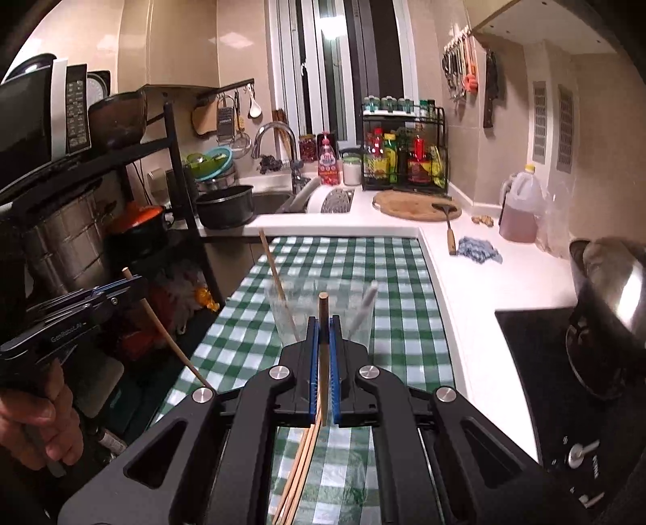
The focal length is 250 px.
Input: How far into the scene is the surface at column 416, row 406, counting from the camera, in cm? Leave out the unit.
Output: 6.4
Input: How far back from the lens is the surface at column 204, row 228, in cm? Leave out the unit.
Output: 87.5
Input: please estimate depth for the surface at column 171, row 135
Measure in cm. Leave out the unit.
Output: 65.1
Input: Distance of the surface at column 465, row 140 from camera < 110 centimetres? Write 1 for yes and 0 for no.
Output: 1
